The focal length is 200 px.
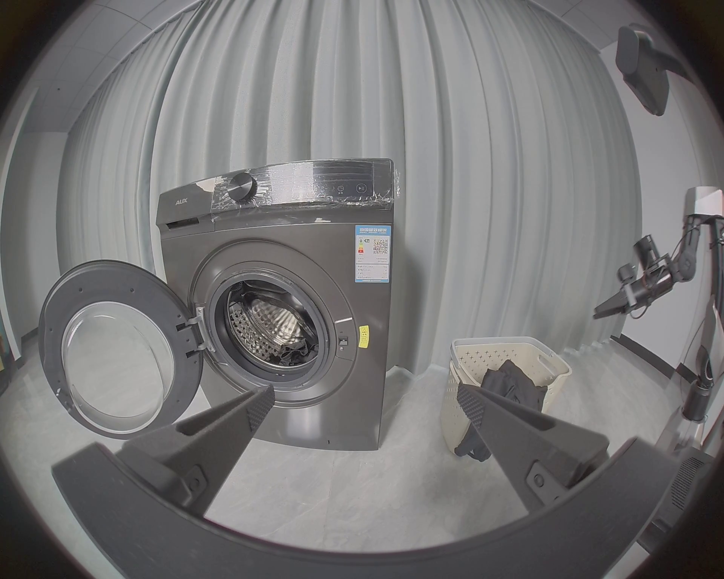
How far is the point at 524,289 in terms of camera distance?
0.828m

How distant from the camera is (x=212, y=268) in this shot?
1.292 feet

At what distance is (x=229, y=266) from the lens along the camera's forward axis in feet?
1.296

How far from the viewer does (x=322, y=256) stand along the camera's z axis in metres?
0.376

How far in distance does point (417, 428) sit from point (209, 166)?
1.458 m

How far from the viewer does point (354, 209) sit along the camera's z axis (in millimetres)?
346

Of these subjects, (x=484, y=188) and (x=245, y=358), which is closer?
(x=245, y=358)

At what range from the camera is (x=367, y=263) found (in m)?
0.377

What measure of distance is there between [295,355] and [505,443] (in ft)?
1.999

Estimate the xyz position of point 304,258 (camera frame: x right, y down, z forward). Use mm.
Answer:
(-113, -62, 382)

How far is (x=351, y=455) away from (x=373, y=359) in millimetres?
431

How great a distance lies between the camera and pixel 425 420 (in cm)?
68.6

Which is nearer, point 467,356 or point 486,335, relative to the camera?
point 467,356

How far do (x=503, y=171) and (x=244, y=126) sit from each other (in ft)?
3.870

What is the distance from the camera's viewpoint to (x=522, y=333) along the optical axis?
0.882m

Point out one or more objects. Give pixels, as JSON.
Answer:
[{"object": "machine", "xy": [279, 317]}]

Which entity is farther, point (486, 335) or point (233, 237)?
point (486, 335)

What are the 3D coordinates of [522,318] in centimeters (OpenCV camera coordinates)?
(87.0, 15.9, 86.5)
